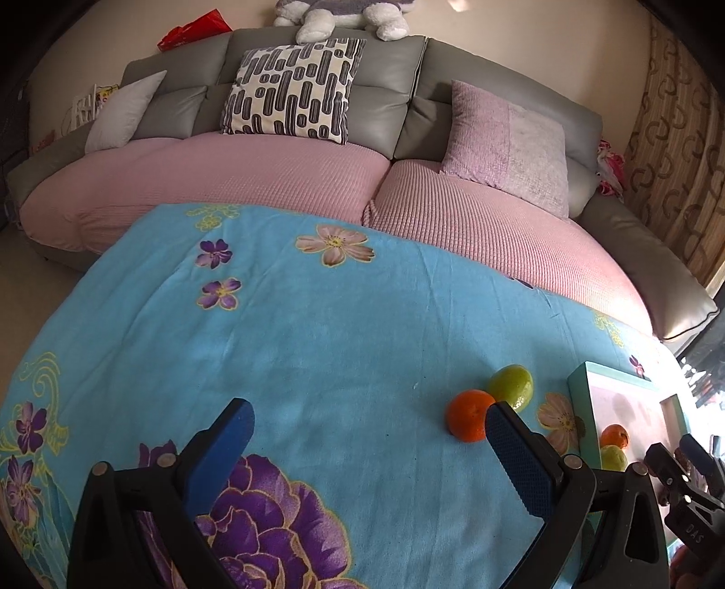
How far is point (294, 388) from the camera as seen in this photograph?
0.617 feet

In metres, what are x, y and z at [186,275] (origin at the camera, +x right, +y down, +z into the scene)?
(-0.179, -0.043, 0.230)

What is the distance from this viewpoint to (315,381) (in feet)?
0.641

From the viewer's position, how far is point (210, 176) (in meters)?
0.415

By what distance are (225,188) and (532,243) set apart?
1.821 ft

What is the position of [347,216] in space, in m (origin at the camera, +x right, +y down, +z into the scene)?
(-0.032, -0.166, 0.424)

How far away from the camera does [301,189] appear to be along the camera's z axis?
1.383 ft

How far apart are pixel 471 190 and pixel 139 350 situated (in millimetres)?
664

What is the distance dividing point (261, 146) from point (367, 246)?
1.519 ft

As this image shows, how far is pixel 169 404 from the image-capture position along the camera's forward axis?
0.151 metres

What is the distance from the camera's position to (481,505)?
5.90 inches

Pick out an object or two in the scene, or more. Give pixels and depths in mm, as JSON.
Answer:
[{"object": "green fruit", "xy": [511, 388], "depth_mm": 191}]

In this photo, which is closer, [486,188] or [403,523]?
[403,523]

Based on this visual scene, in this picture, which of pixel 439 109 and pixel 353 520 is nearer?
pixel 353 520

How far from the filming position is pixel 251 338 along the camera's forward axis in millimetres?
206

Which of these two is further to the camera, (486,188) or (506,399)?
(486,188)

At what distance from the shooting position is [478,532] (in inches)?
5.34

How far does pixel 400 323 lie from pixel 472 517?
0.173 meters
